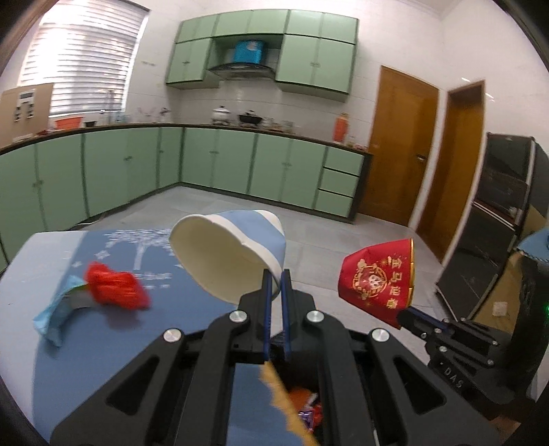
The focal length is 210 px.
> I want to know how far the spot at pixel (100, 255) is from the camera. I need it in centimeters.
30.6 cm from the camera.
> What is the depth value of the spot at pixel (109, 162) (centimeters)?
About 129.4 cm.
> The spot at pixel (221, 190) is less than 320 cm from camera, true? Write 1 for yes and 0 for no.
1
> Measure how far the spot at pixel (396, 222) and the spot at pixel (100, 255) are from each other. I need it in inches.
About 119.4 in apart.
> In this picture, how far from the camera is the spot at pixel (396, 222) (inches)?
Estimated at 101.8 in.
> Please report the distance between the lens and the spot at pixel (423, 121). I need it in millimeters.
Approximately 2008 mm.
